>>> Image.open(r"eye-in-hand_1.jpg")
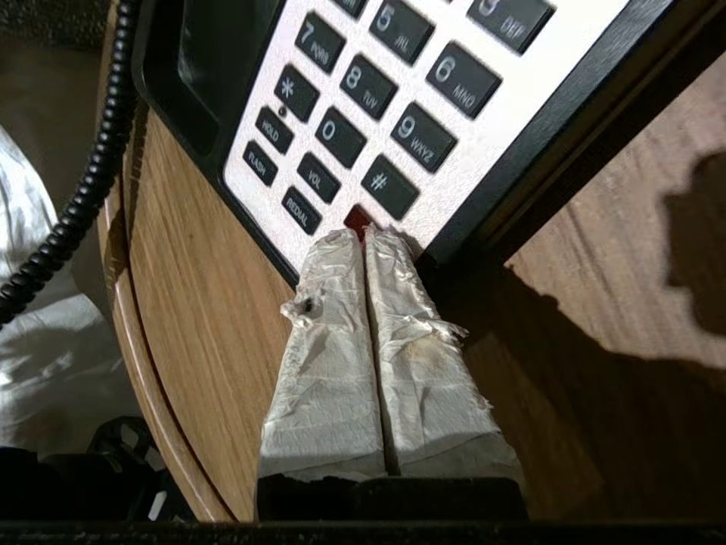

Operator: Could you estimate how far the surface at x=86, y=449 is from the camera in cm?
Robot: Seen from the camera, the surface at x=86, y=449 lies at a depth of 53.8cm.
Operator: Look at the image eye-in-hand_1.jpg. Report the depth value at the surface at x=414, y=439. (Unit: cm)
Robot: Judging by eye, the surface at x=414, y=439 is 7.6cm from the camera.
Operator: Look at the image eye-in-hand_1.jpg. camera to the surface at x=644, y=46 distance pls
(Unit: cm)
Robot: Relative to the camera, the surface at x=644, y=46 sits at a depth of 8.8cm.
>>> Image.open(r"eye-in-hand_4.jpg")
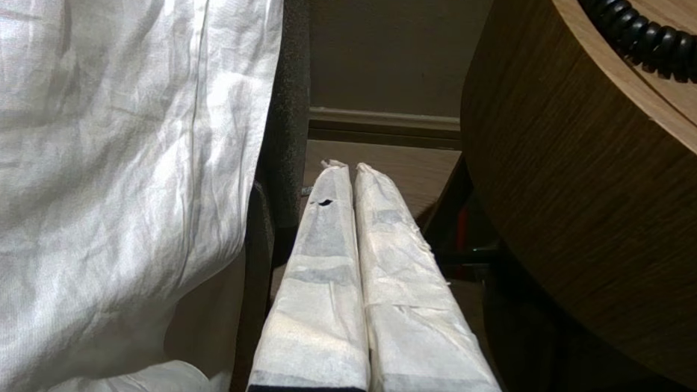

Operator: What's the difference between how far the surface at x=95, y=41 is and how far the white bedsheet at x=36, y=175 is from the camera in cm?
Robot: Along the optical axis, the surface at x=95, y=41 is offset behind the white bedsheet at x=36, y=175 by 3.1cm.
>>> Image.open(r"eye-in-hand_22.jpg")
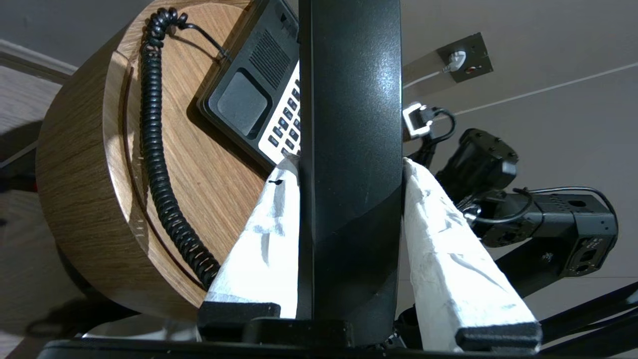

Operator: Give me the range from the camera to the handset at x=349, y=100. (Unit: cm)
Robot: The handset at x=349, y=100 lies at roughly 12.1cm from the camera.
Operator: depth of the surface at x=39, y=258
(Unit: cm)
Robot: The surface at x=39, y=258 appears at a camera distance of 79.8cm.
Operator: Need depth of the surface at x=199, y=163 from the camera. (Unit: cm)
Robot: The camera sees the surface at x=199, y=163 at a depth of 32.3cm.
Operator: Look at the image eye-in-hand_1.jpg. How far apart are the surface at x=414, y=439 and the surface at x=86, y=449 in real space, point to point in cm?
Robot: The straight-line distance between the surface at x=414, y=439 and the surface at x=86, y=449 is 59.8cm.
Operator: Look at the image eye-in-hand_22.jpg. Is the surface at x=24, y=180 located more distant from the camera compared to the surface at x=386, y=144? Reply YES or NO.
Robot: YES
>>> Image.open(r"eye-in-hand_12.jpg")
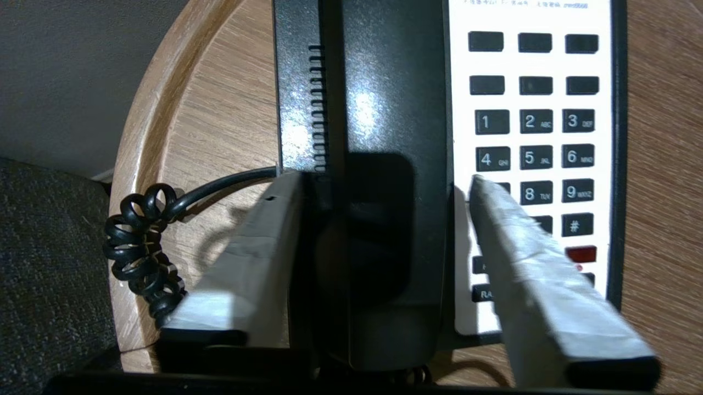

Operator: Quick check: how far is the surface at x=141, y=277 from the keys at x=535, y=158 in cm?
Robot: The segment joining the surface at x=141, y=277 and the keys at x=535, y=158 has a length of 17.9cm.
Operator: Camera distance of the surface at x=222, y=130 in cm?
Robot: The camera sees the surface at x=222, y=130 at a depth of 17.2cm.
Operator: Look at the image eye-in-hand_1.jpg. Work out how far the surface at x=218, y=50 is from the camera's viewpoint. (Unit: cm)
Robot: The depth at the surface at x=218, y=50 is 16.7cm.
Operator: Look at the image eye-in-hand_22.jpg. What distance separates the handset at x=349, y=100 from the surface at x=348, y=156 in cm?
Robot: The actual distance between the handset at x=349, y=100 and the surface at x=348, y=156 is close to 2.1cm.
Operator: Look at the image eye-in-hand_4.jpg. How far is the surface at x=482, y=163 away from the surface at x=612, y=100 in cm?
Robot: The actual distance between the surface at x=482, y=163 and the surface at x=612, y=100 is close to 14.7cm.
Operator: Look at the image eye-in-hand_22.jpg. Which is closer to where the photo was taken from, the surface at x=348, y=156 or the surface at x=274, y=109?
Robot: Measured from the camera, the closer of the surface at x=348, y=156 and the surface at x=274, y=109 is the surface at x=348, y=156.
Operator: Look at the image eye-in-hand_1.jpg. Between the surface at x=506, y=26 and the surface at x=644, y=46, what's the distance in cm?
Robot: The Euclidean distance from the surface at x=506, y=26 to the surface at x=644, y=46 measures 2.5cm.
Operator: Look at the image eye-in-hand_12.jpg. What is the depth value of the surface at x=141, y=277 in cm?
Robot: The depth of the surface at x=141, y=277 is 15.4cm.
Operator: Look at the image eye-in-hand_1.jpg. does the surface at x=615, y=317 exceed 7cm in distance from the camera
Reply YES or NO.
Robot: YES
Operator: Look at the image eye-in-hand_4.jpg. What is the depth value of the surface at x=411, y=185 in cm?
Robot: The distance between the lens and the surface at x=411, y=185 is 109.2cm.
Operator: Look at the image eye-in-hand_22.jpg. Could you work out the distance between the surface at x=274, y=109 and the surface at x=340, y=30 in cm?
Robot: Between the surface at x=274, y=109 and the surface at x=340, y=30, the distance is 26.2cm.
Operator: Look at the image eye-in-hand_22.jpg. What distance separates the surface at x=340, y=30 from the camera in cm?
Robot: Looking through the camera, the surface at x=340, y=30 is about 12.2cm away.
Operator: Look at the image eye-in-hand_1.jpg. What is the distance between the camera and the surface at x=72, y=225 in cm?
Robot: The camera sees the surface at x=72, y=225 at a depth of 22.9cm.
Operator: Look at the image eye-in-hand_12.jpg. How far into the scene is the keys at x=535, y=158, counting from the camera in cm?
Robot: Looking through the camera, the keys at x=535, y=158 are about 15.4cm away.
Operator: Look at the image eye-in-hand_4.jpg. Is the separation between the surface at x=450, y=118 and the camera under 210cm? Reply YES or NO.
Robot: YES
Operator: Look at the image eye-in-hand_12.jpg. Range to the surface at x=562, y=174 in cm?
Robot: The surface at x=562, y=174 appears at a camera distance of 15.6cm.
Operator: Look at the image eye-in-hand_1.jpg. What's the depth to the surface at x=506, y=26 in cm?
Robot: The camera sees the surface at x=506, y=26 at a depth of 9.8cm.
